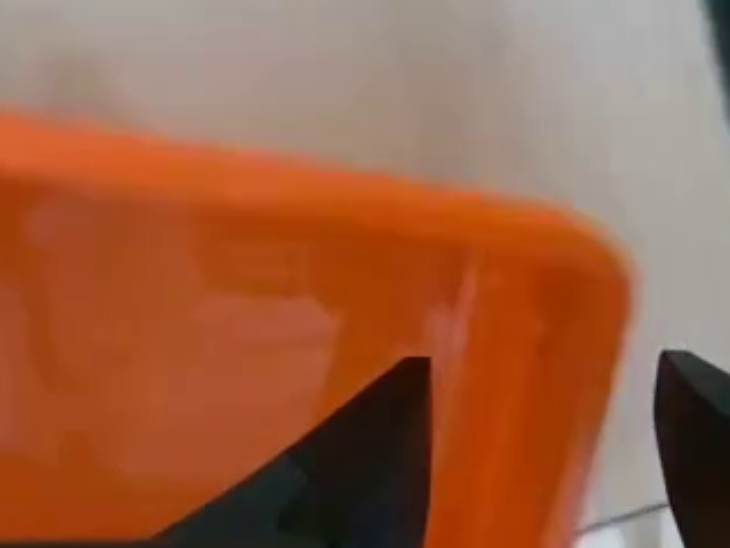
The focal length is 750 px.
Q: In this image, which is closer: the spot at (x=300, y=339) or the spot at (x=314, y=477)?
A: the spot at (x=314, y=477)
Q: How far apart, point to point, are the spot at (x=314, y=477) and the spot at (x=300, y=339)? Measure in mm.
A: 106 mm
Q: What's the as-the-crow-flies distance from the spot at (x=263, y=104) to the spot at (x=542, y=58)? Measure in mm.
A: 59 mm
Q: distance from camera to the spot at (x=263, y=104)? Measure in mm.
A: 156 mm
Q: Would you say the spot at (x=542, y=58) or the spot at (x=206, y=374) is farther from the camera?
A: the spot at (x=206, y=374)
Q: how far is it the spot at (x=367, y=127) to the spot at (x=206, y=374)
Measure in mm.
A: 69 mm
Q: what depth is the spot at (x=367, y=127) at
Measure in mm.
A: 156 mm
